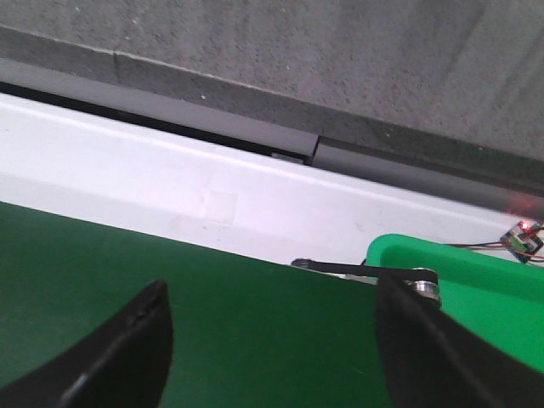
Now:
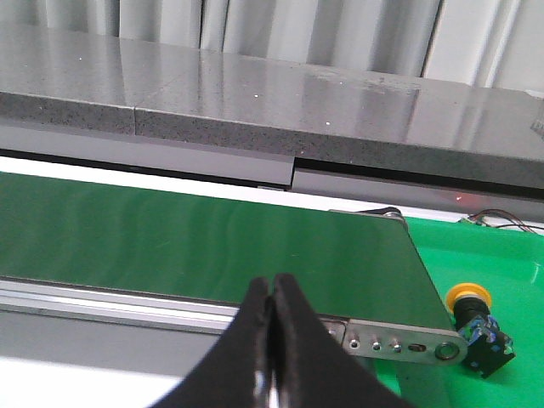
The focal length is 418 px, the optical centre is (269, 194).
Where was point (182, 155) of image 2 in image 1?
[179, 111]
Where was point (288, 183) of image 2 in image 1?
[309, 154]
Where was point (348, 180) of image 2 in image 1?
[384, 162]
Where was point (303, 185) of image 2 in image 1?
[327, 159]
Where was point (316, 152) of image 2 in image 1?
[349, 134]
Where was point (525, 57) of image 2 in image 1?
out of view
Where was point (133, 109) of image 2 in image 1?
[113, 53]
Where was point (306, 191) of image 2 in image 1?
[331, 167]
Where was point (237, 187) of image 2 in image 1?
[246, 155]
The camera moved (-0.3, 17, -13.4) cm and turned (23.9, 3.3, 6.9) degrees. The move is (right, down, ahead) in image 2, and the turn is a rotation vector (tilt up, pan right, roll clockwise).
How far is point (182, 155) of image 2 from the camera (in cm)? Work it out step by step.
Match in image 1: (179, 111)
Lens distortion: small
Without the rotation = (179, 111) rotated by (-23.9, -3.3, -6.9) degrees = (153, 301)
Shift in y = 301 - 155 = 146 px
Pixels from centre = 301 - 194 = 107 px
Depth = (focal length * move down - pixels from centre * move ahead) / shift = (418 * 17 - 107 * (-13.4)) / 146 = (7106 - (-1433.8)) / 146 = 8539.8 / 146 = 58.5 cm
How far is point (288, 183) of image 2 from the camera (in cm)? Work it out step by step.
Match in image 1: (309, 154)
Lens distortion: small
Without the rotation = (309, 154) rotated by (-23.9, -3.3, -6.9) degrees = (291, 329)
Shift in y = 329 - 183 = 146 px
Pixels from centre = 329 - 194 = 135 px
Depth = (focal length * move down - pixels from centre * move ahead) / shift = (418 * 17 - 135 * (-13.4)) / 146 = (7106 - (-1809)) / 146 = 8915 / 146 = 61.1 cm
